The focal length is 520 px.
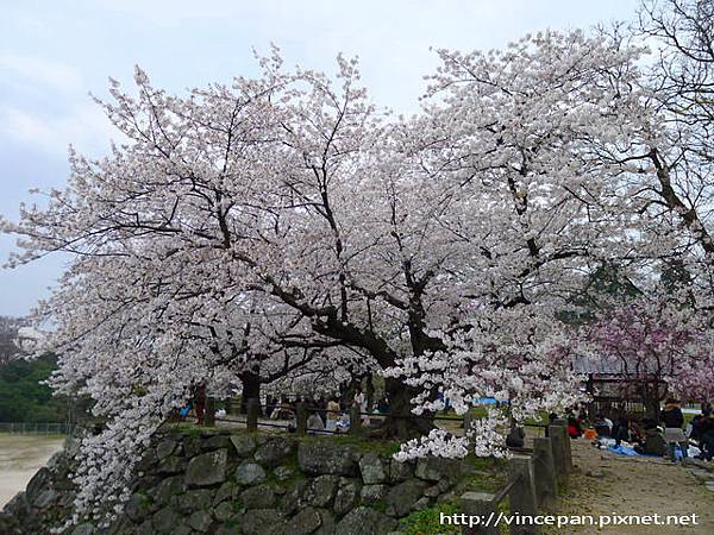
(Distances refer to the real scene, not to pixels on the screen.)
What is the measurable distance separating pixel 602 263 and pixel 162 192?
6.33 metres

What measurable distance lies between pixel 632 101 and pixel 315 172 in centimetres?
439

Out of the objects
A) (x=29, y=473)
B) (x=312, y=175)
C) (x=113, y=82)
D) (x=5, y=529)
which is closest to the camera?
(x=113, y=82)

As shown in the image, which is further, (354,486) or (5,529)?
(5,529)

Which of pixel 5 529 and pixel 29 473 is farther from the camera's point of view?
pixel 29 473

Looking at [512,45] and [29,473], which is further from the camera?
[29,473]

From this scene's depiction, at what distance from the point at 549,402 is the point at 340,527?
11.8 ft

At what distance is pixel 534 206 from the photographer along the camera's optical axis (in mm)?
7562

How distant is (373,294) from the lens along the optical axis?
24.5 ft

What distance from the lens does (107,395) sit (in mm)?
7723

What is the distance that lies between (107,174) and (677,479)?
9.67 meters

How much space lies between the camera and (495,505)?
12.9ft

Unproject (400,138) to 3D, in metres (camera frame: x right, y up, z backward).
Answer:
(0.64, 1.90, -7.72)

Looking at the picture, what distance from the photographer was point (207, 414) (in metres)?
9.94

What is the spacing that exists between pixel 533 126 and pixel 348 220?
293 cm

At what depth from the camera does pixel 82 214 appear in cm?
663

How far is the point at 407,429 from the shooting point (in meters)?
8.11

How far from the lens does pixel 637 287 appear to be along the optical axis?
841 centimetres

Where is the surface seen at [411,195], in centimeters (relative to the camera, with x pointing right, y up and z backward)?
(79, 105, -768)

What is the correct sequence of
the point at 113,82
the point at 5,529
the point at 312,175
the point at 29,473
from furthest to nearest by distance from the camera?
the point at 29,473, the point at 5,529, the point at 312,175, the point at 113,82

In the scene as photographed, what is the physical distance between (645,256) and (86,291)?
8041 mm

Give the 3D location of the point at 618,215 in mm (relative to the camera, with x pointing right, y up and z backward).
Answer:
(3605, 714, -7234)

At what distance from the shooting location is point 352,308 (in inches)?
376
